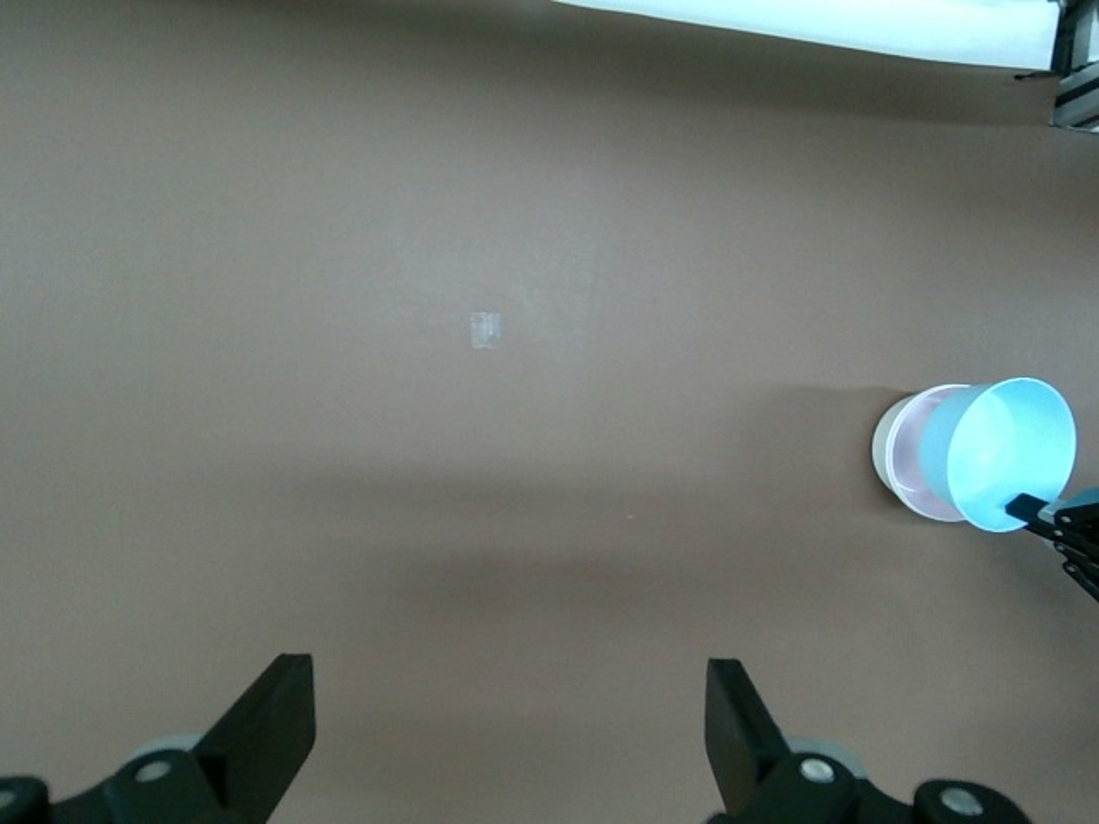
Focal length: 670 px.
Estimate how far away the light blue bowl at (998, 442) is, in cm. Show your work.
Actual span ~ 12.0 cm
Edges: (950, 396), (1052, 498)
Span in pixels = sqrt((1052 - 950)**2 + (498 - 396)**2) = 144 px
Depth = focal length * actual span / span in pixels = 670 * 12.0 / 144 = 55.8 cm
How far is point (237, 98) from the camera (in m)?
0.550
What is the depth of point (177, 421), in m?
0.568
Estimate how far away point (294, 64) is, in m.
0.551
